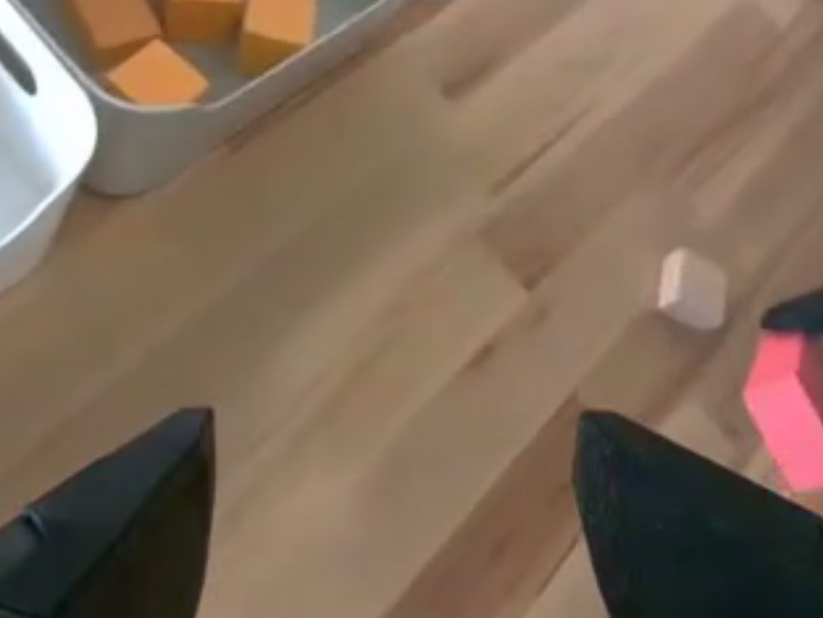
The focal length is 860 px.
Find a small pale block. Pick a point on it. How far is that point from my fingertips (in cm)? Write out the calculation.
Where the fingertips would meet: pixel (411, 454), depth ~ 11.0 cm
Small pale block: pixel (692, 285), depth ~ 41.4 cm
Forward = object depth - fingertip depth = 41.4 - 11.0 = 30.4 cm
Right of the fingertips ~ 16.6 cm
Down from the fingertips ~ -2.9 cm
Straight-line distance = sqrt(forward**2 + right**2 + down**2) = sqrt(30.4**2 + 16.6**2 + (-2.9)**2) = 34.8 cm
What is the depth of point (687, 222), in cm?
44.3
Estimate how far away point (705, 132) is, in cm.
47.0
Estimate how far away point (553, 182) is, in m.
0.421
